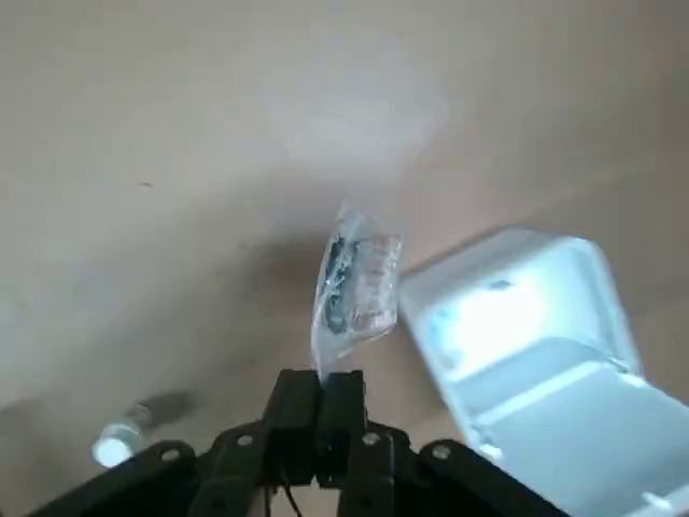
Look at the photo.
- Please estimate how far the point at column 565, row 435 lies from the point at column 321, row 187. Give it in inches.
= 11.3
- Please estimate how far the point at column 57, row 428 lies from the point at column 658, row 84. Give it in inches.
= 27.2
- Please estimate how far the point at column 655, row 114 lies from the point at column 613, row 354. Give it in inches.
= 10.0
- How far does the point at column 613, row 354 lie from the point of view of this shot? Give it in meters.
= 0.327
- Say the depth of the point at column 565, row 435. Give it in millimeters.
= 306
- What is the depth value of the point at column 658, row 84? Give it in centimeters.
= 40.5
